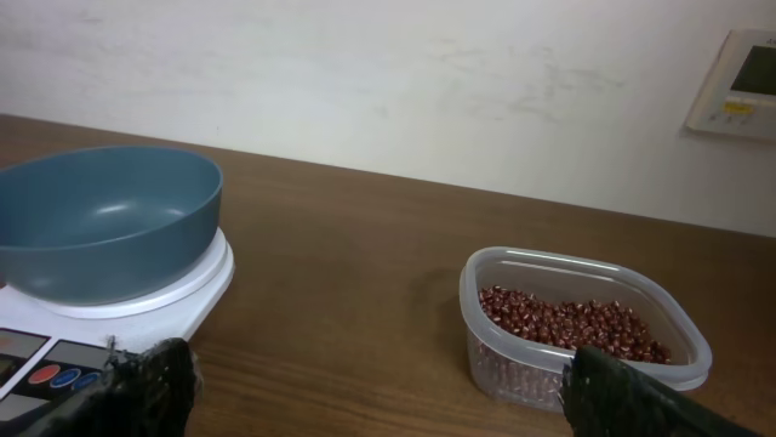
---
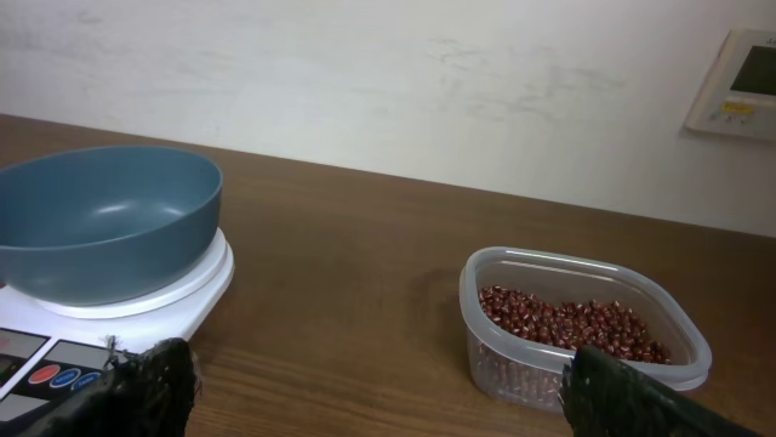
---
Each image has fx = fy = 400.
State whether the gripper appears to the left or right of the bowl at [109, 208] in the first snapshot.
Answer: Right.
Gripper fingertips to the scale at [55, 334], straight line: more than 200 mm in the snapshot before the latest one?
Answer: Yes.
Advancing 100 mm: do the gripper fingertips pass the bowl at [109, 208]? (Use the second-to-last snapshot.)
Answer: No.
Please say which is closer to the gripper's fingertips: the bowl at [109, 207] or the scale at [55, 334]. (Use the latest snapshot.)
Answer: The scale.
